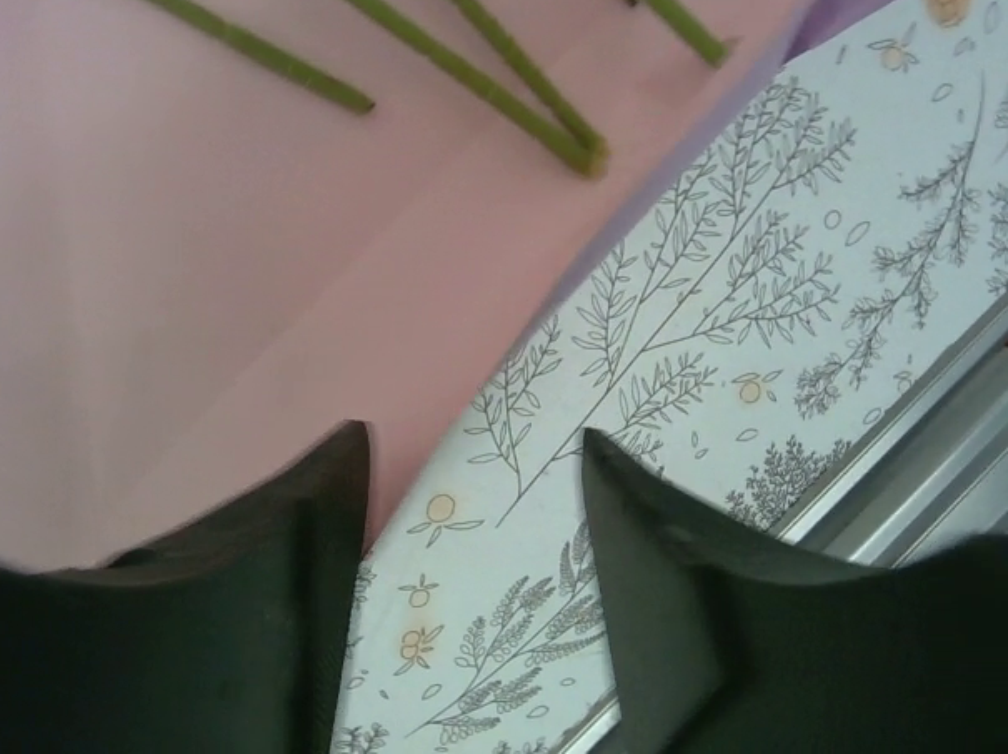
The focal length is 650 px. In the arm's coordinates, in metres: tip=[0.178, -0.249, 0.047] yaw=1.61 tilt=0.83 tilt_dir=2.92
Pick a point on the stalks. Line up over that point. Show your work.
Stalks: at (225, 30)
Going straight down, the gripper lands at: (440, 412)
Offset right in the image ≈ -0.054 m
Offset up in the image ≈ 0.097 m
Image right, in the arm's axes = (cos(yaw), sin(yaw)) = (cos(1.61), sin(1.61)) = (-0.039, 0.999)
Image up, in the arm's axes = (-sin(yaw), cos(yaw)) = (-0.999, -0.039)
Move = offset right × image right + offset up × image up = -0.054 × (-0.039, 0.999) + 0.097 × (-0.999, -0.039) = (-0.095, -0.058) m
Goal = tip + move = (0.178, -0.249) + (-0.095, -0.058) = (0.083, -0.307) m
Length of the move = √((-0.095)² + (-0.058)²) = 0.111 m
Lined up already (within 0.02 m)? 0.111 ≥ 0.02, so no
